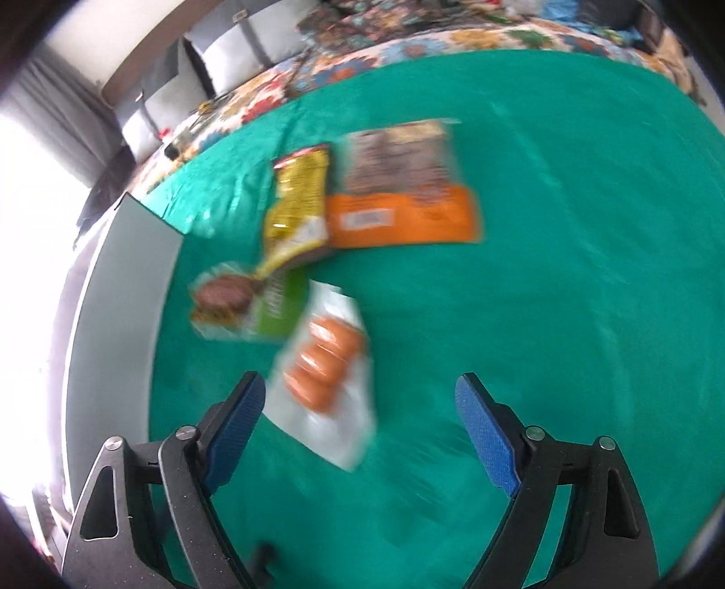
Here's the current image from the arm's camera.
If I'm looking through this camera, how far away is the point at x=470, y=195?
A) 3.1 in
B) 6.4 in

B)

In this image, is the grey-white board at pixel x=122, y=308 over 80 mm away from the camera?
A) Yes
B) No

A)

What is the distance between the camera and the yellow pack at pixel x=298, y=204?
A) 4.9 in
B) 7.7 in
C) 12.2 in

B)

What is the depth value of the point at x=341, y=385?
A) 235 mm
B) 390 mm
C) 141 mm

C)

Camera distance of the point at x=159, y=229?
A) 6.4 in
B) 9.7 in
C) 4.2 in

B)

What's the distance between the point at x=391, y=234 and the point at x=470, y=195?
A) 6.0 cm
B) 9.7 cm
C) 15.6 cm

A)

